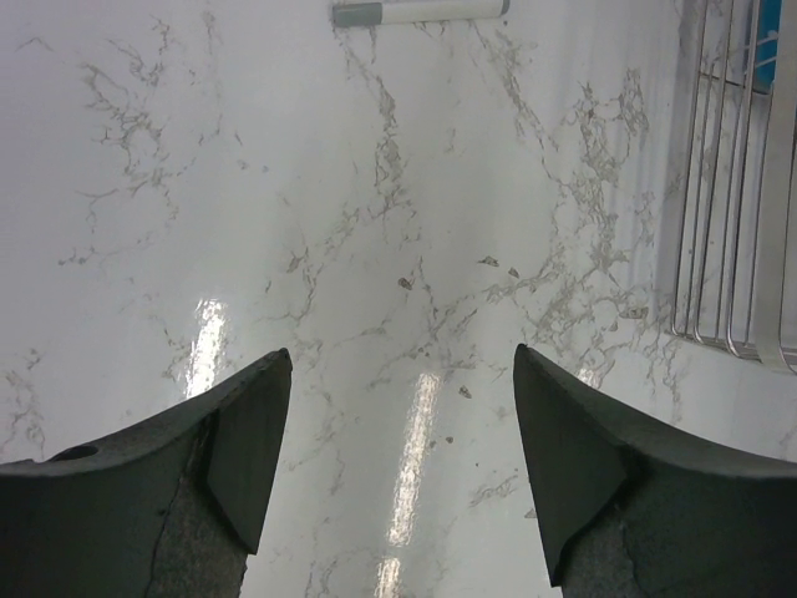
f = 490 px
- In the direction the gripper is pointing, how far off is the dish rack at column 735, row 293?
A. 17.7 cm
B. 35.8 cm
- A
